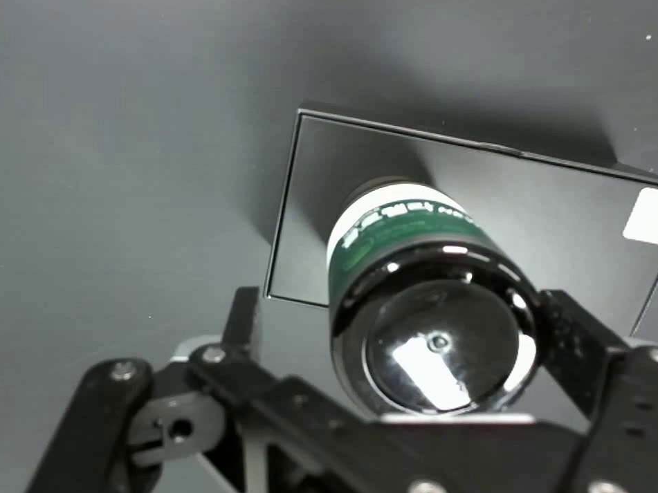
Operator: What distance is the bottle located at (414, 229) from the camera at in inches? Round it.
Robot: 6
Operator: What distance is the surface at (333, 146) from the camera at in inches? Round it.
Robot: 10
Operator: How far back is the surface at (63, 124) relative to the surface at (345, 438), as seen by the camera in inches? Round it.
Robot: 9
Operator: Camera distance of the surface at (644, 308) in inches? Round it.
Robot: 11
